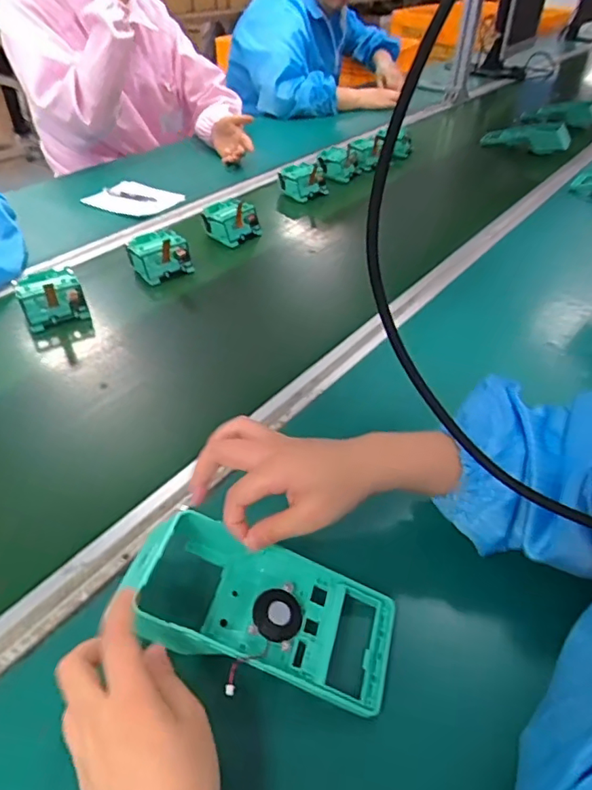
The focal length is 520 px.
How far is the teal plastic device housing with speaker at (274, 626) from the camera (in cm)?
35.6
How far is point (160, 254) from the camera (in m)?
0.727
